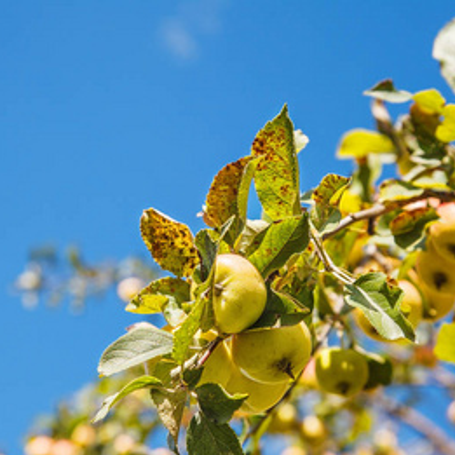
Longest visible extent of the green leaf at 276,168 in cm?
6.9 cm
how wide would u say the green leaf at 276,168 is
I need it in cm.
2.9 cm
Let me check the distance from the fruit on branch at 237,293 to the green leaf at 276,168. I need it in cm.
10.7 cm
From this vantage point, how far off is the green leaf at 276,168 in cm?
60.6 cm
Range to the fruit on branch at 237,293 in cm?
53.5 cm
